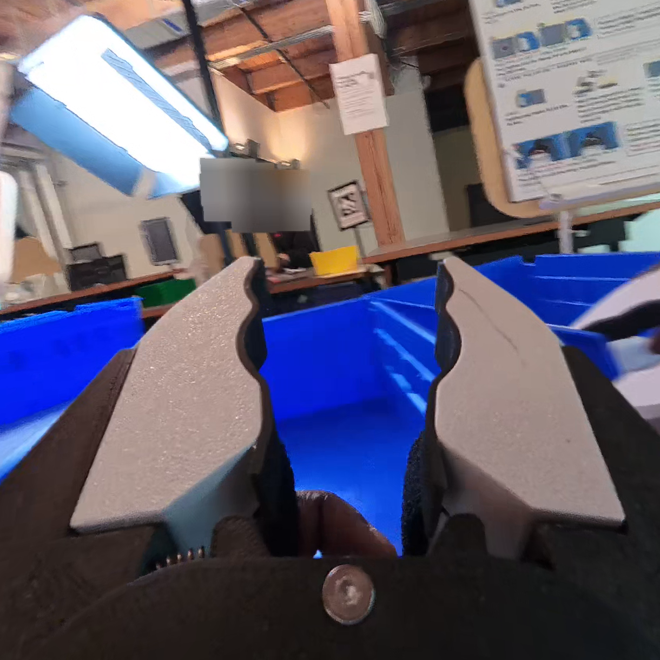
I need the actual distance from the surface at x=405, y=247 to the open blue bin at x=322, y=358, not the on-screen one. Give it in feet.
4.7
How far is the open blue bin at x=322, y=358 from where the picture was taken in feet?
1.5
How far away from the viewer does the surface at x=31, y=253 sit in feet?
8.0
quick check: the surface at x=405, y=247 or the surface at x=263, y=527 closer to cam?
surface at x=263, y=527
